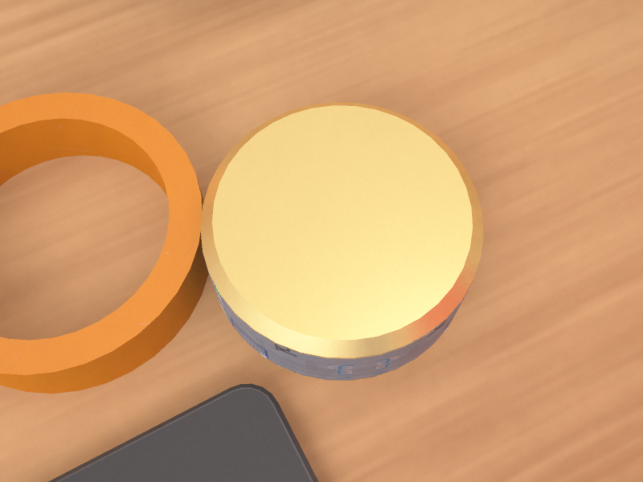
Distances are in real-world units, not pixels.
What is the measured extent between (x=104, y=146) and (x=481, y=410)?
15.5 centimetres

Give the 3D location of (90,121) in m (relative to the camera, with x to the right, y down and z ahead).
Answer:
(-0.076, -0.039, 0.249)

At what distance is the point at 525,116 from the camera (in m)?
0.279

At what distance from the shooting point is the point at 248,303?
212mm

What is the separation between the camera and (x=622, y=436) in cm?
23.2

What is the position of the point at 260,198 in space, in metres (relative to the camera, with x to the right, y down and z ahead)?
(-0.018, -0.013, 0.226)

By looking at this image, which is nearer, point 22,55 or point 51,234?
point 51,234

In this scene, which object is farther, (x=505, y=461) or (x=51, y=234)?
(x=51, y=234)

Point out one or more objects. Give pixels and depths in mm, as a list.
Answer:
- can (341, 239): 220 mm

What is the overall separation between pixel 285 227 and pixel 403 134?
0.048 meters

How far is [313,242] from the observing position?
0.220 m

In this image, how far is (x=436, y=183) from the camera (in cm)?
22.8

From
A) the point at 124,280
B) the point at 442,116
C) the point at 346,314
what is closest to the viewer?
the point at 346,314

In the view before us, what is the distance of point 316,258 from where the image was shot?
0.714ft

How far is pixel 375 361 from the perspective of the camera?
21.6 cm

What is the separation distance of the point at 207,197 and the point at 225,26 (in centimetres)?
9.7

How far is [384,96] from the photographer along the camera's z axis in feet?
0.926

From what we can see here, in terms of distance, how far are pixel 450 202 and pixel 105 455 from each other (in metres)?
0.126
